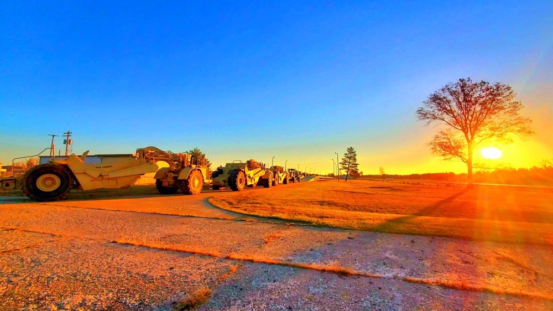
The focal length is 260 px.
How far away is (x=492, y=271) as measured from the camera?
3863mm

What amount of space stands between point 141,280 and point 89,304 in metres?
0.62

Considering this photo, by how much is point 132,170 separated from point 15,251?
9.09 m

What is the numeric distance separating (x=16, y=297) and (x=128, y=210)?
6329mm

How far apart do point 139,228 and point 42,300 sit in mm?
3553

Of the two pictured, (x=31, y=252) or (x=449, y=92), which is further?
(x=449, y=92)

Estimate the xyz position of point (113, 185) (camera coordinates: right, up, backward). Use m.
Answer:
(-7.82, -1.44, -12.27)

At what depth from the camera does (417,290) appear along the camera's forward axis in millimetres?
3090

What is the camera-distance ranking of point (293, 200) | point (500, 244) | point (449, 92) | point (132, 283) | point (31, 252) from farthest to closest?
1. point (449, 92)
2. point (293, 200)
3. point (500, 244)
4. point (31, 252)
5. point (132, 283)

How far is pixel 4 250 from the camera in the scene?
412 centimetres

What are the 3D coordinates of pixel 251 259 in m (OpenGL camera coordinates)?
(-0.39, -1.62, -4.00)

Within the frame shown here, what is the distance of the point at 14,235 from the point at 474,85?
1134 inches

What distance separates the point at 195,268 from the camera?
3.59 meters

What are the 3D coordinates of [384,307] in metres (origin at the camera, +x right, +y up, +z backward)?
(1.11, -1.58, -2.65)

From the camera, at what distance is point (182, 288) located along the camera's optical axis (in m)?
2.96

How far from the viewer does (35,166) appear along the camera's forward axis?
10.6 m

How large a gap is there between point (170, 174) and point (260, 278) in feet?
43.4

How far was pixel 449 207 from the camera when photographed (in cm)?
1257

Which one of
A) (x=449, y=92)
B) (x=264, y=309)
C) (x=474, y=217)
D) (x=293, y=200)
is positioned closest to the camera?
(x=264, y=309)

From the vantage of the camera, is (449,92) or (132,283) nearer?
(132,283)

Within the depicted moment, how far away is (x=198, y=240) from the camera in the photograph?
520 cm

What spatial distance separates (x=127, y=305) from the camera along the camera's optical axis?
257 centimetres

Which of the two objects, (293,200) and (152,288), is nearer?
(152,288)
